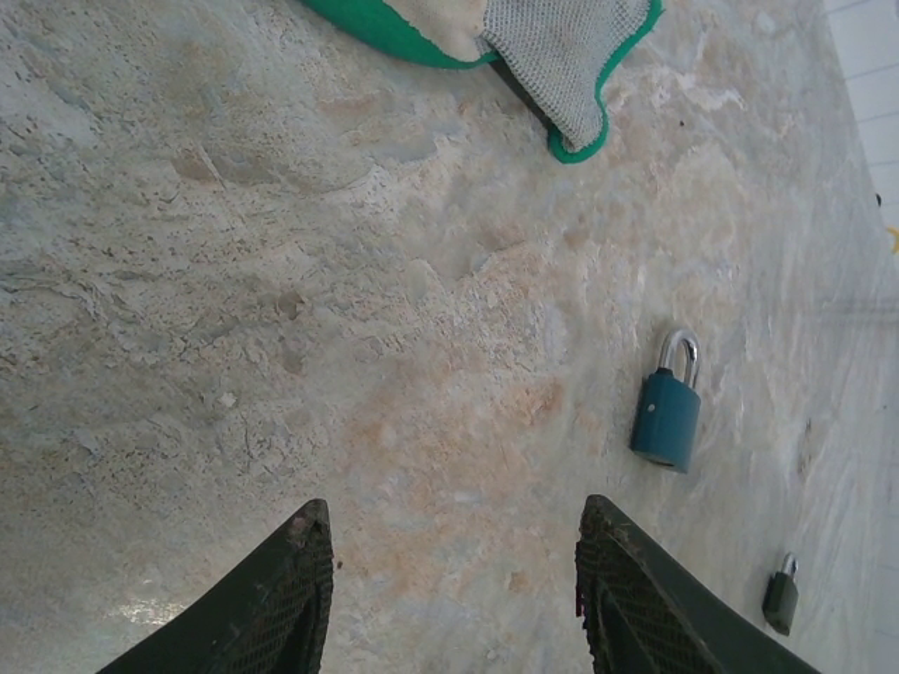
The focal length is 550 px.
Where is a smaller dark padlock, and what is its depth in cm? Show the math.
Pixel: (781, 596)
Endpoints: (773, 629), (791, 554)
Size in pixels = sqrt((791 - 773)^2 + (629 - 554)^2) = 77 px
True size ≈ 5.4 cm
Depth = focal length * true size / size in pixels = 550 * 5.4 / 77 = 38.6 cm
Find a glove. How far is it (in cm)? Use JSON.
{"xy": [559, 45], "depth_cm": 16.4}
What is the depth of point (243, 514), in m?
0.12
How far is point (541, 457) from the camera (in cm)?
19.2
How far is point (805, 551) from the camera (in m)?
0.42
